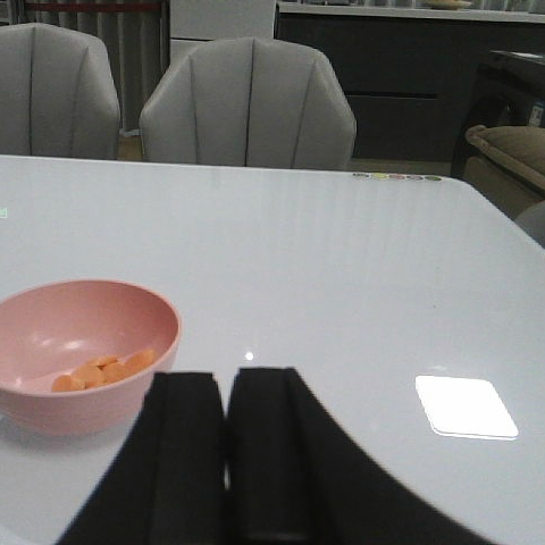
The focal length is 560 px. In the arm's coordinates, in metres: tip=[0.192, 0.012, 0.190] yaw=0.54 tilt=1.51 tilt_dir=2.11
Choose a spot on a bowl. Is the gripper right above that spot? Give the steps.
Bowl: pixel (45, 329)
Going straight down, the gripper lands at: (226, 413)
Gap right in the picture ≈ -0.118 m
Gap up in the picture ≈ 0.231 m
Picture right, in the arm's axes = (cos(yaw), sin(yaw)) = (cos(0.54), sin(0.54)) = (0.858, 0.514)
Picture up, in the arm's axes = (-sin(yaw), cos(yaw)) = (-0.514, 0.858)
Move = gap right × picture right + gap up × picture up = -0.118 × (0.858, 0.514) + 0.231 × (-0.514, 0.858) = (-0.220, 0.138) m
New position = tip + move = (0.192, 0.012) + (-0.220, 0.138) = (-0.028, 0.150) m
Length of the move = √((-0.220)² + 0.138²) = 0.260 m
Lined up (within 0.02 m)? 0.260 ≥ 0.02, so no
